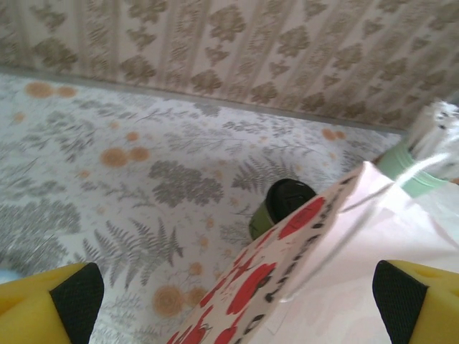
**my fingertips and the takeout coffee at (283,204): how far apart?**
About 287 mm

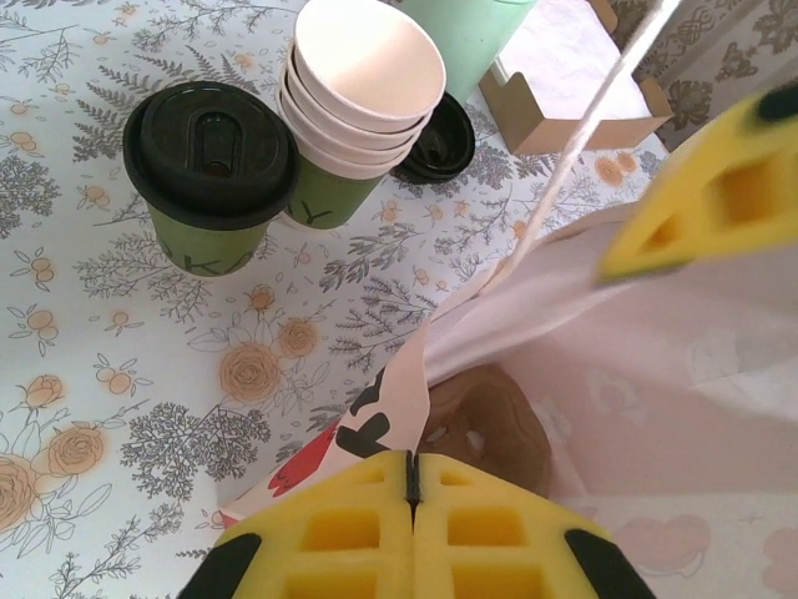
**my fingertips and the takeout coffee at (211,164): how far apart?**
About 209 mm

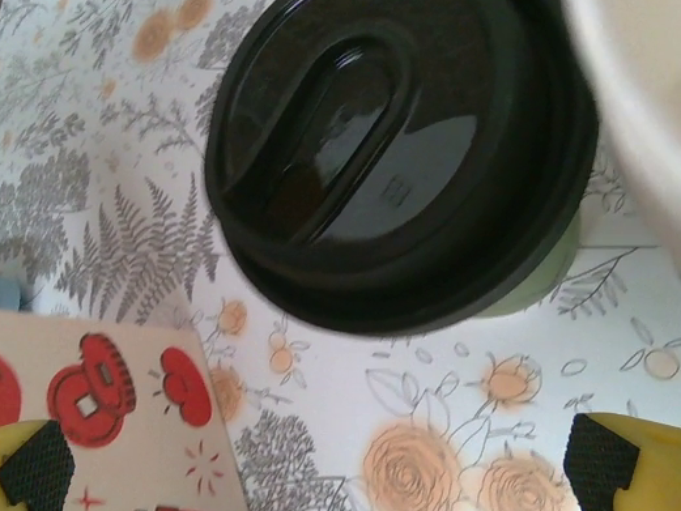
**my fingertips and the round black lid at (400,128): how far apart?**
About 59 mm

